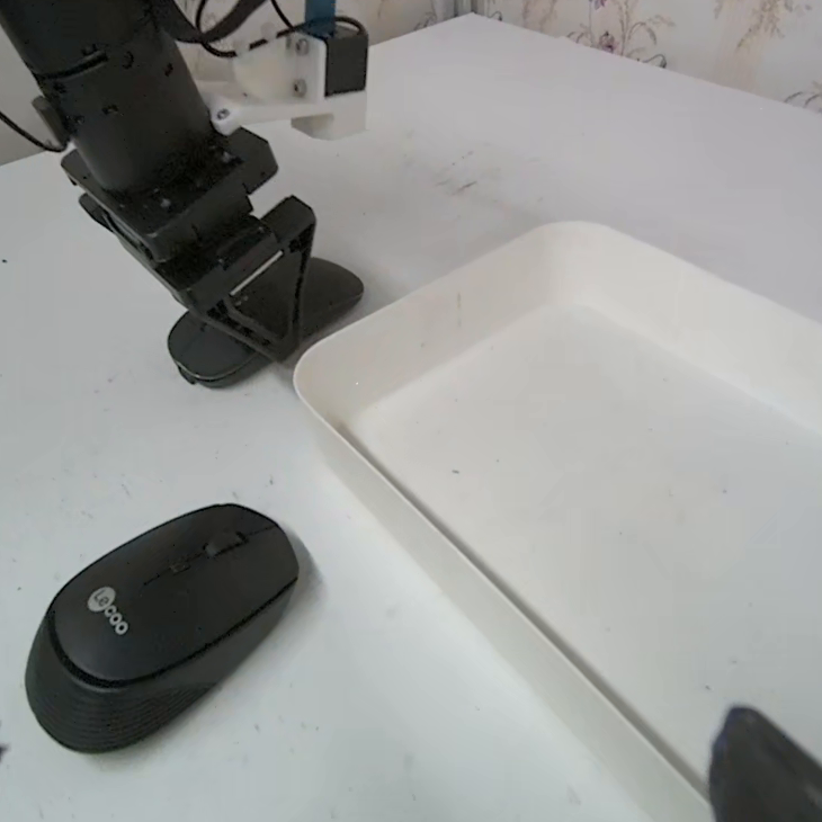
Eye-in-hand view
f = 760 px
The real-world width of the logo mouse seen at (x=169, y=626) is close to 5.9 cm.
